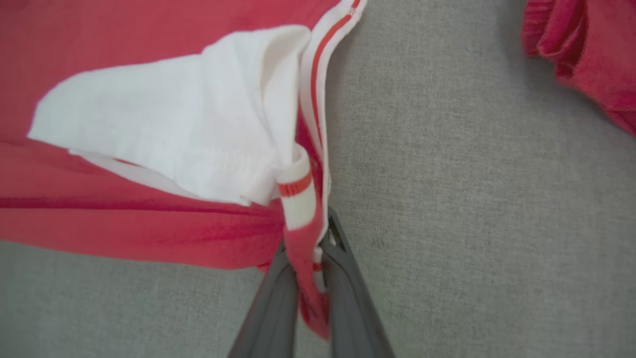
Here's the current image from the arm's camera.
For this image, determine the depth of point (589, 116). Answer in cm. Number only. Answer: 13.0
